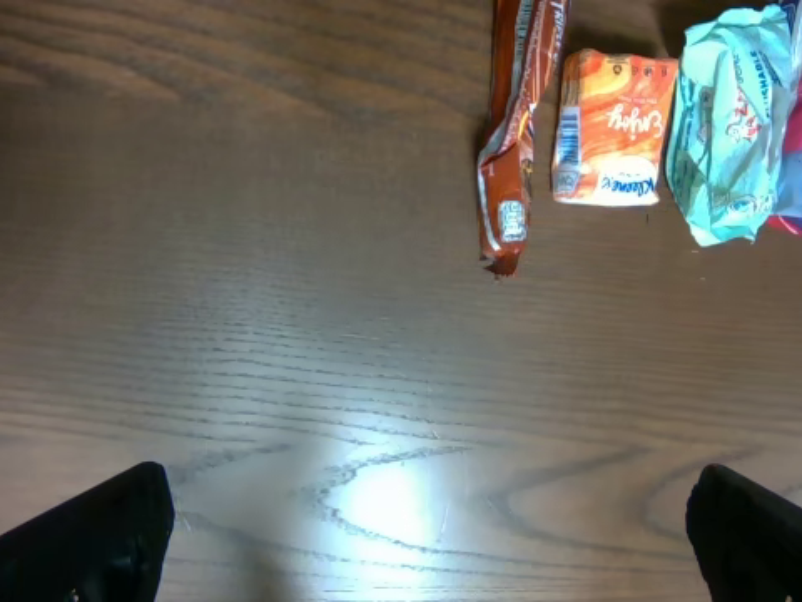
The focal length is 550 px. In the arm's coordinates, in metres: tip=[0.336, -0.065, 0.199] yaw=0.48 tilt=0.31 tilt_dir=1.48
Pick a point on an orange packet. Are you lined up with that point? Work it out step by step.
Orange packet: pixel (615, 84)
Going straight down, the gripper lands at: (362, 289)
Error right in the image: about 0.120 m
Error up in the image: about 0.105 m
Image right, in the arm's axes = (cos(yaw), sin(yaw)) = (cos(0.48), sin(0.48)) = (0.887, 0.462)
Image up, in the arm's axes = (-sin(yaw), cos(yaw)) = (-0.462, 0.887)
Move = error right * image right + error up * image up = 0.120 * (0.887, 0.462) + 0.105 * (-0.462, 0.887) = (0.058, 0.149) m
New position = tip + move = (0.336, -0.065) + (0.058, 0.149) = (0.394, 0.084) m
Length of the move = sqrt(0.058^2 + 0.149^2) = 0.160 m
Lined up (within 0.02 m)? 0.160 >= 0.02, so no
